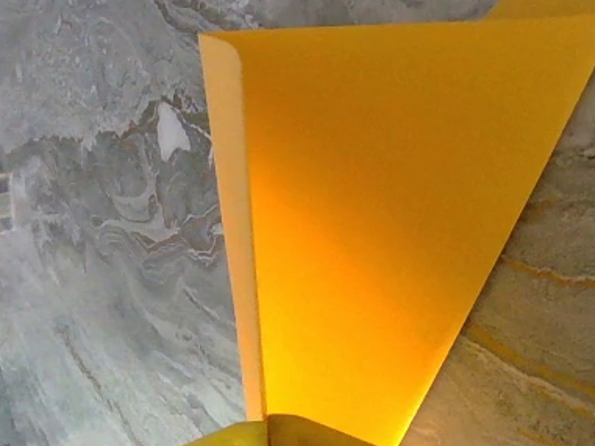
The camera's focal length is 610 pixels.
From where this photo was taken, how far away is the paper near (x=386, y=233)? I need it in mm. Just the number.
95
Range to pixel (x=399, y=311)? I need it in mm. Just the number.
105
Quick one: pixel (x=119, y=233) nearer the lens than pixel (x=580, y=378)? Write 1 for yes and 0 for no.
0
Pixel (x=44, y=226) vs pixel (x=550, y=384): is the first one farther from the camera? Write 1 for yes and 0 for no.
1
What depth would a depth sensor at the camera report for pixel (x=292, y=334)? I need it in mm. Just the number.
105
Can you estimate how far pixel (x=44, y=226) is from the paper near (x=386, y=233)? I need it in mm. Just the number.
295
